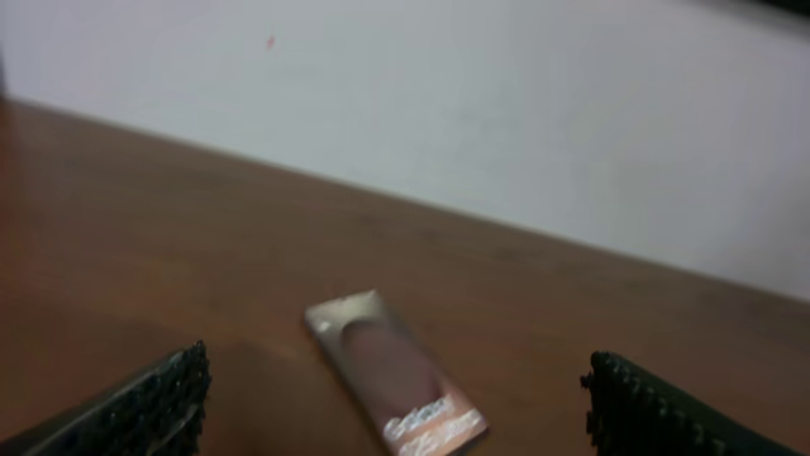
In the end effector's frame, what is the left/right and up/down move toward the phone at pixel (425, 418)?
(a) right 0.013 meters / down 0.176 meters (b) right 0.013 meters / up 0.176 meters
a
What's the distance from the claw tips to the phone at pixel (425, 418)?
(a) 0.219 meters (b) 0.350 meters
a
